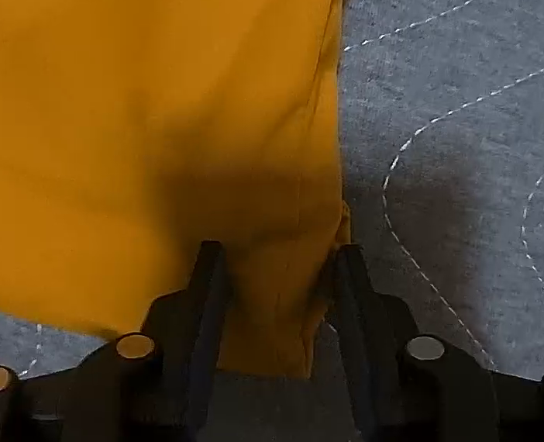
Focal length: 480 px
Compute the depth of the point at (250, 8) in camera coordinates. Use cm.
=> About 11.9 cm.
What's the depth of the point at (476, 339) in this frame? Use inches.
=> About 6.1 in.
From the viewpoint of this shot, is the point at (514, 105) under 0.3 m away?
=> Yes.
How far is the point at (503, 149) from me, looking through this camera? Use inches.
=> About 5.8 in.
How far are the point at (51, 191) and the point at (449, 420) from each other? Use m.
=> About 0.113 m.
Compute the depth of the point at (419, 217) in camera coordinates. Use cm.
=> About 14.7 cm.
